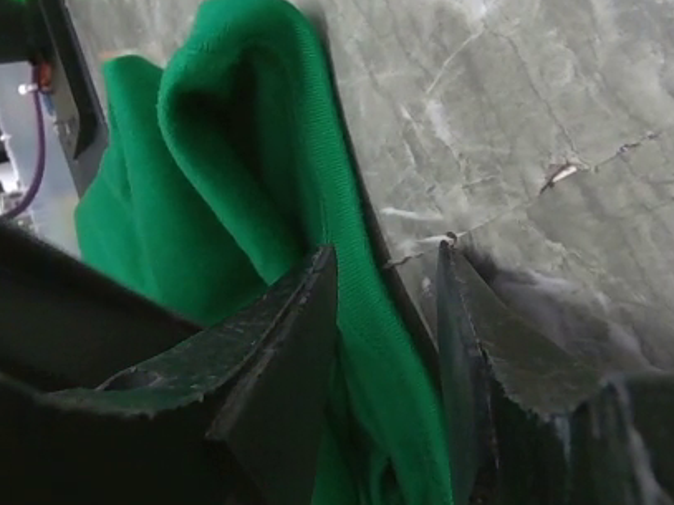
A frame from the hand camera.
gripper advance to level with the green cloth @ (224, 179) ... 3.6 centimetres
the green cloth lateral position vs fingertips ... left: 4.7 centimetres
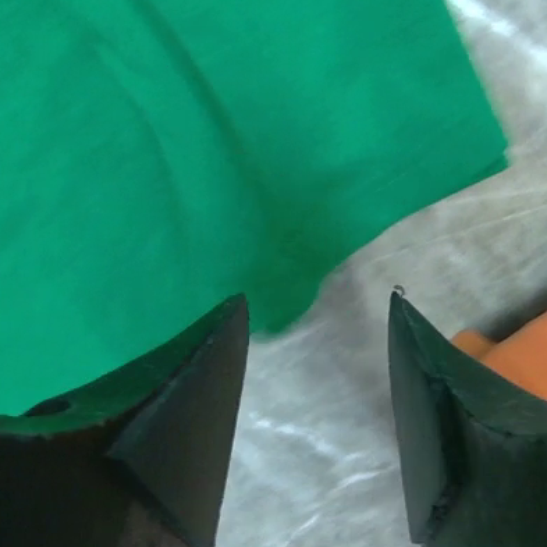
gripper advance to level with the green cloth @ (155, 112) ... 5.3 centimetres
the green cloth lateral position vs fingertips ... left: 4.9 centimetres
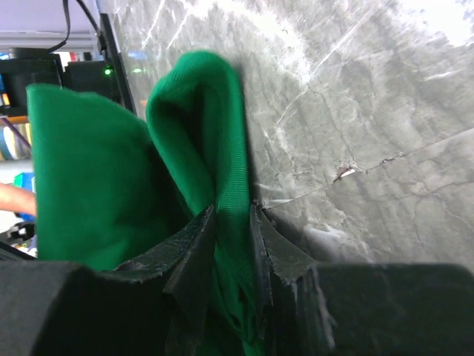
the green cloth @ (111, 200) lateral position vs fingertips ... left: 6.0 centimetres
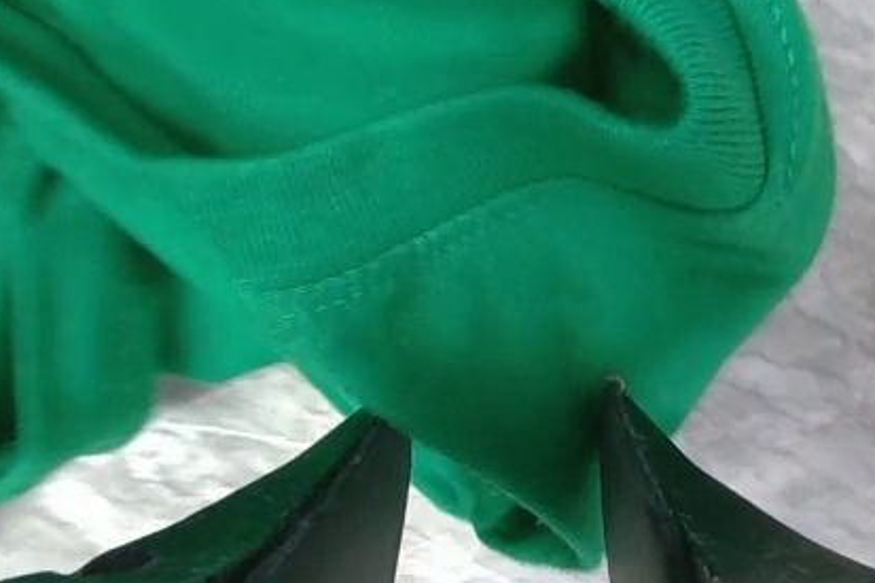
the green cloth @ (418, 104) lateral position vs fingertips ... left: 1.3 centimetres
